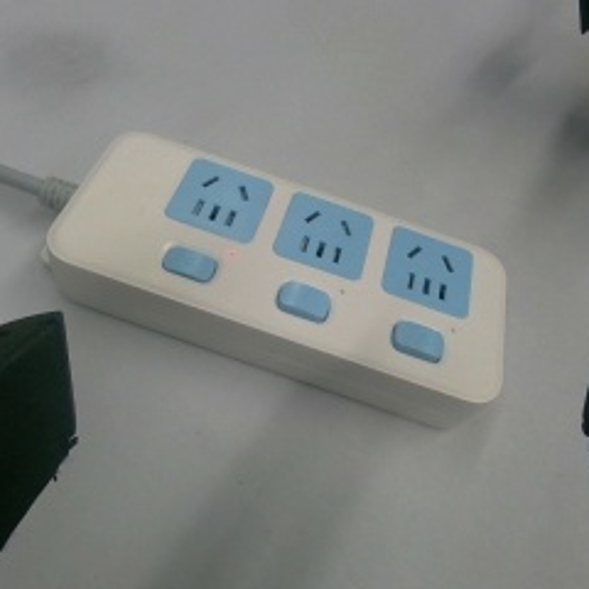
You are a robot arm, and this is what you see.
Prompt: For my lab report, what is the width of the strip at column 288, row 278 (cm)? Roughly is fine. Just the number.
Response: 7

Prompt: Guess the length of the strip at column 288, row 278. Report lengths in cm. Roughly is fine. Just the number.
Response: 17

Prompt: How far does the camera sit from the strip at column 288, row 278 (cm)? Roughly is fine. Just the number.
Response: 19

